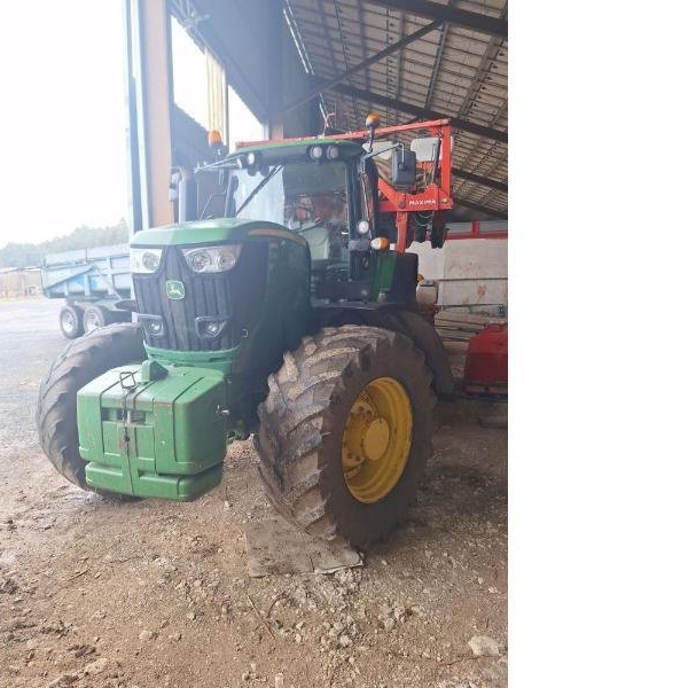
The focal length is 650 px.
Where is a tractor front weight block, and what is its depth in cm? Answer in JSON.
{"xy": [154, 430], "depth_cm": 435.3}
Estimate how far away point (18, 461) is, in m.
6.188
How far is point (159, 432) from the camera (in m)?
4.340
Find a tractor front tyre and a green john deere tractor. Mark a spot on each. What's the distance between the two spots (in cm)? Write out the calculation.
Tractor front tyre: pixel (346, 434), depth ≈ 475.6 cm
Green john deere tractor: pixel (271, 344), depth ≈ 508.8 cm
Difference across the image ≈ 85.7 cm
Depth difference = 508.8 - 475.6 = 33.2 cm
Straight-line distance = √(difference across the image² + depth difference²) = √(85.7² + 33.2²) = 91.9 cm
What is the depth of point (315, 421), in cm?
424.0
